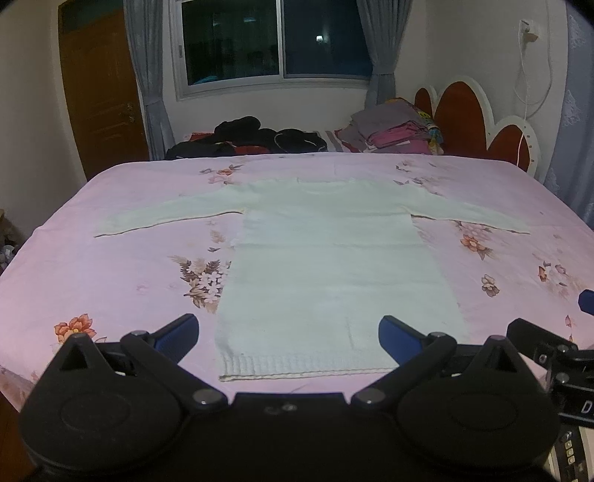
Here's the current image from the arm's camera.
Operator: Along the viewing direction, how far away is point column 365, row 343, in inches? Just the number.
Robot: 13.6
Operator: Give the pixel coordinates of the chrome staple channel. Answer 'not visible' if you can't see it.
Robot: not visible
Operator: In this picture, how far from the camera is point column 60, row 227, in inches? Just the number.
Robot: 22.1
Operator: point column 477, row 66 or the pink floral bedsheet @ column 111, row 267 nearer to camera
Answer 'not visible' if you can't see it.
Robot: pink floral bedsheet @ column 111, row 267
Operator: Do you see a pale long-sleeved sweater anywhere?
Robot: yes
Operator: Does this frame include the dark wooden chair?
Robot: no
